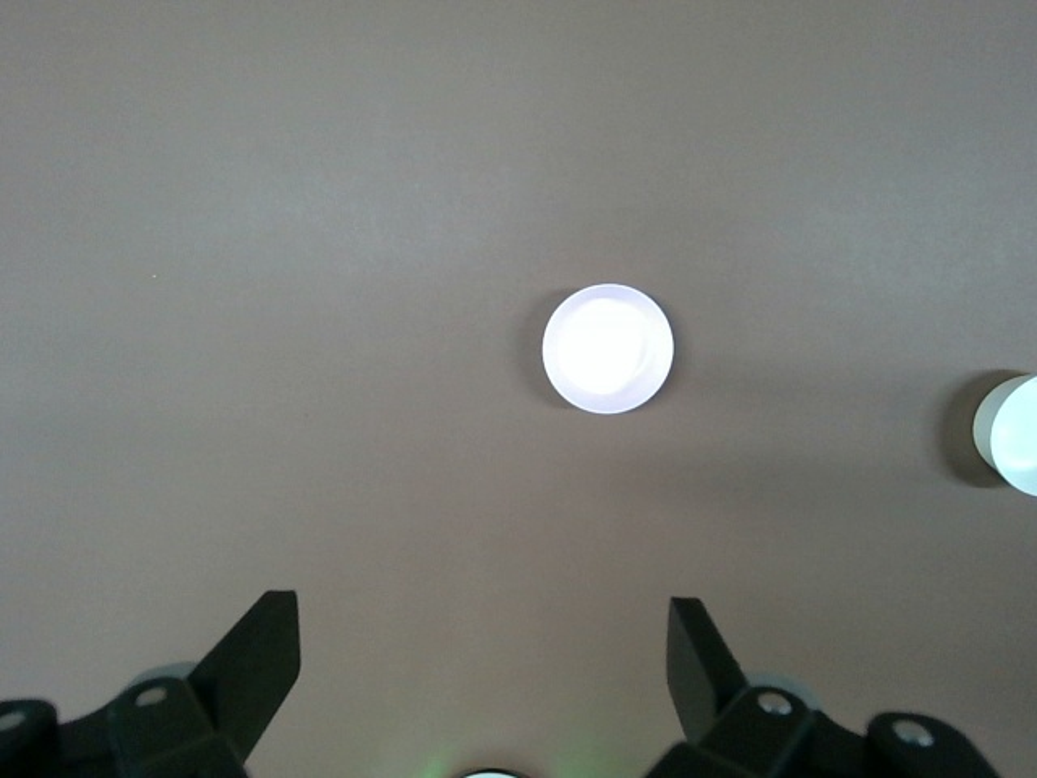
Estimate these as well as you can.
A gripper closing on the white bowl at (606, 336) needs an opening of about 12 cm.
